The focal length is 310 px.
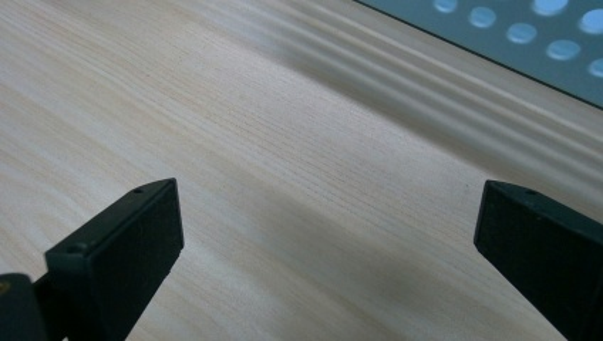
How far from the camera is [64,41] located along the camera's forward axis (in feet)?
0.542

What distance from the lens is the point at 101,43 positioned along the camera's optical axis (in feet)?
0.533

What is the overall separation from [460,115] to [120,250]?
133mm

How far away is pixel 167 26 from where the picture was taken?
0.525ft

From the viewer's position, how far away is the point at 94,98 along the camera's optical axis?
15.5 centimetres

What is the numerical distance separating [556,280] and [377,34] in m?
0.120

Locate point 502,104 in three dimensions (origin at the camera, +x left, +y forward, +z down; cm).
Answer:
(-8.7, 13.2, -2.8)

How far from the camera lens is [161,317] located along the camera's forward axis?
0.422 feet

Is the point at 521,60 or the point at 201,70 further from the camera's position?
the point at 201,70

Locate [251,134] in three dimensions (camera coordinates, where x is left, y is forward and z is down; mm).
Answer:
(23, 142, -16)

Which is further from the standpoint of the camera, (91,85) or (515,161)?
(91,85)

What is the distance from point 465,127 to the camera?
13.2 cm

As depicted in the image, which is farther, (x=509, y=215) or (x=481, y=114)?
(x=481, y=114)

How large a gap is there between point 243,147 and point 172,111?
0.041 meters

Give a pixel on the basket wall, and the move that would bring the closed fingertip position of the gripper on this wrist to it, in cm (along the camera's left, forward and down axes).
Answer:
(526, 36), offset (-7.5, 0.2, -5.6)

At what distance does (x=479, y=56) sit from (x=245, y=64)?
4.25 inches

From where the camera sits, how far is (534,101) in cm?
13.1

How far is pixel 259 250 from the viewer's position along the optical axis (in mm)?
130
